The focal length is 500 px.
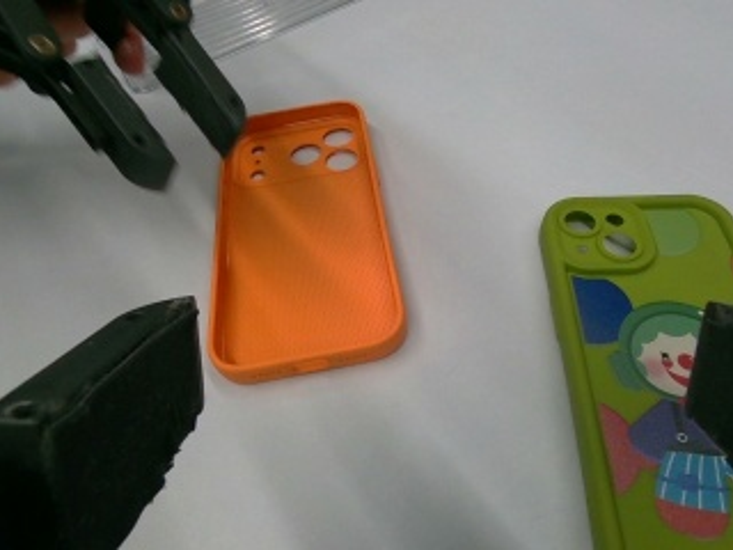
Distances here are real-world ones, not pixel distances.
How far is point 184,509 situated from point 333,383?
0.205 ft

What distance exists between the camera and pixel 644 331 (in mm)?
166

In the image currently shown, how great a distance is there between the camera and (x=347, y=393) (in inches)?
7.11

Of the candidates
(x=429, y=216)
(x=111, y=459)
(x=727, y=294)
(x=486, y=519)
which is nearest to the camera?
(x=111, y=459)

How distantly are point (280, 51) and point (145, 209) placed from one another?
0.16m

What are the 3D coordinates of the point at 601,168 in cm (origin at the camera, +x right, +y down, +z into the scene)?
(11.3, -5.1, 23.3)

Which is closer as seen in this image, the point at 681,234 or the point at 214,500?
the point at 214,500

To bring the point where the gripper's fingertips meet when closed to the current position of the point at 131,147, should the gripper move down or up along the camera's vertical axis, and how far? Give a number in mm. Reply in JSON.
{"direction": "up", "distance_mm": 45}

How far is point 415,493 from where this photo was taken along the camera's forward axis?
0.15m

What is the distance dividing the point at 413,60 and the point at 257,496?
0.27m

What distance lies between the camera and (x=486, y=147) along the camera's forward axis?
9.95 inches

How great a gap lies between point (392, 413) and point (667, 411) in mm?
88

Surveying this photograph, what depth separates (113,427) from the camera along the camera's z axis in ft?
0.21

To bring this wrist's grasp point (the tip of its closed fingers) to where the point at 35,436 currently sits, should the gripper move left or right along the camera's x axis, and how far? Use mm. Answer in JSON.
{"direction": "left", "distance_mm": 50}

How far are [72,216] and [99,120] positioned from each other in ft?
0.43

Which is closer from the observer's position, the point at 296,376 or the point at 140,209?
the point at 296,376

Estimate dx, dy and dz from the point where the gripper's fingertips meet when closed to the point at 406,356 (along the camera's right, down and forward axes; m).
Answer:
(0.000, 0.024, 0.074)

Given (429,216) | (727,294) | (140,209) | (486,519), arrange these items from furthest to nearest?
(140,209), (429,216), (727,294), (486,519)

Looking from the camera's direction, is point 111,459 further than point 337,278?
No

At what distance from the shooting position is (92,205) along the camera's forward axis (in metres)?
0.27

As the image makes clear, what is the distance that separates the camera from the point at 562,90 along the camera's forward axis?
27.6 centimetres

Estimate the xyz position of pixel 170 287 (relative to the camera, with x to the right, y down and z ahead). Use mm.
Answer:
(-86, 6, 225)

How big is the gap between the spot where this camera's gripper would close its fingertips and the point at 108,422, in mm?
68

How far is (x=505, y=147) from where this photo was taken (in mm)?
251

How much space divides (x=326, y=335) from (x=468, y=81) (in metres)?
0.19

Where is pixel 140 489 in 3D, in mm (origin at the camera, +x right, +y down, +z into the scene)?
(-31, 29, 69)

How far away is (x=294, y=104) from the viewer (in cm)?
30.2
